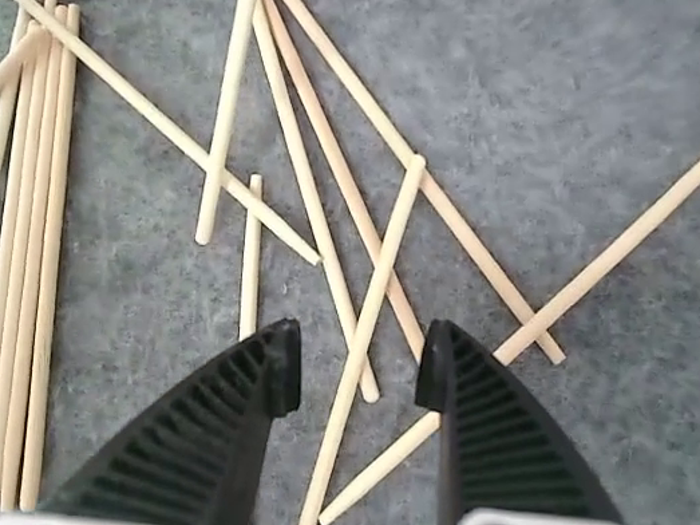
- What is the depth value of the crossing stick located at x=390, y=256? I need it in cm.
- Looks like 20.3 centimetres.
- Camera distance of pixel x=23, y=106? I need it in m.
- I'd say 0.238 metres.
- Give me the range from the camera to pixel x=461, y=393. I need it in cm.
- Somewhere near 10.9 centimetres.
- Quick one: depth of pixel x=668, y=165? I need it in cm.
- Pixel x=668, y=165 sits about 20.6 centimetres away.
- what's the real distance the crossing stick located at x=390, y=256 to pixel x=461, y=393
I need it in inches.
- About 3.9 inches.
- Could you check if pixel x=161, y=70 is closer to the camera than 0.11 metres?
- No.
